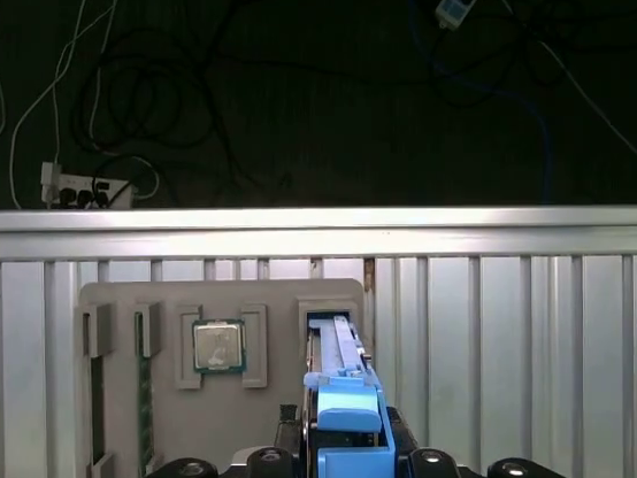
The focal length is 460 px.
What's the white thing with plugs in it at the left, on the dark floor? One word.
Powerstrip
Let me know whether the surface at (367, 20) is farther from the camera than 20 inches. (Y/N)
Y.
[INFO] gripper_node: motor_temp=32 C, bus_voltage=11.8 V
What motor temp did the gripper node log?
The gripper node logged a motor temp of 32 C.
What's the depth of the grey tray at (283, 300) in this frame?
13.1 inches.
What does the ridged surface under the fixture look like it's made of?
It looks like metal, probably aluminium profile.
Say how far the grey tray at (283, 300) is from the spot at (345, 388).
7.8 inches.
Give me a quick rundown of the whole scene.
A wrist or gripper camera looks down at a ridged silvery work surface with a grey fixture holding a square chip and a green stick-like board. A blue and black gripper reaches in from the bottom of the frame. Beyond the table edge is a dark floor with loose cables and a white power strip.
